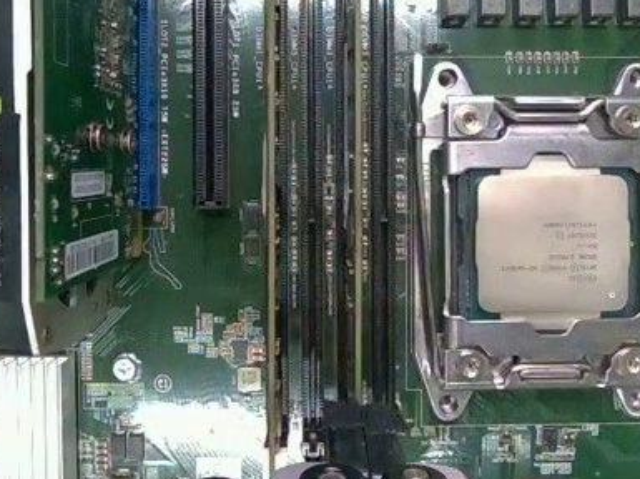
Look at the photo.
Q1. gripper aperture needed for the silver square processor socket?
A1. That'd be about 4.4 centimetres.

Q2. how far is it the silver square processor socket seen at x=551, y=218 to the large green motherboard seen at x=251, y=128
A2. My estimate is 8.8 centimetres.

Q3. For this image, determine the depth of the silver square processor socket.
A3. The silver square processor socket sits about 18.4 centimetres away.

